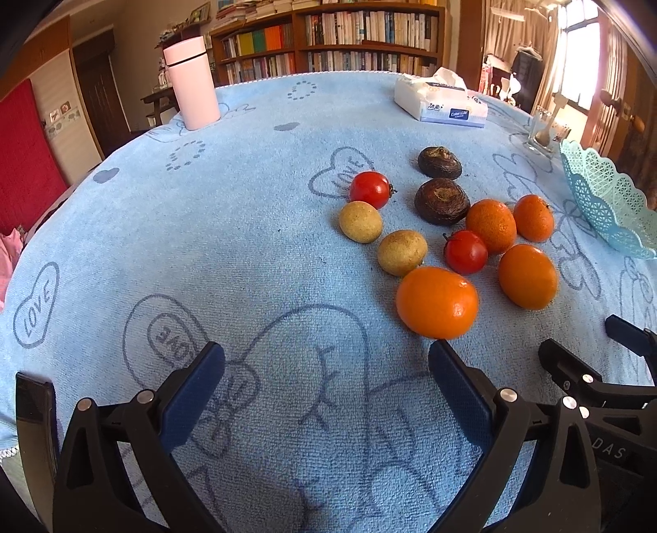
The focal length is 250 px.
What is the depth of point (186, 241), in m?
0.165
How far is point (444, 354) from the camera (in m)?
0.093
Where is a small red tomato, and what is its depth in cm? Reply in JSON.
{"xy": [466, 254], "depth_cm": 13.1}
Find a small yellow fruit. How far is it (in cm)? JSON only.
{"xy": [361, 222], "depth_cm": 14.6}
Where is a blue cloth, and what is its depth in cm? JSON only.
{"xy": [195, 238], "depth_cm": 16.7}
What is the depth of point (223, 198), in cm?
19.2
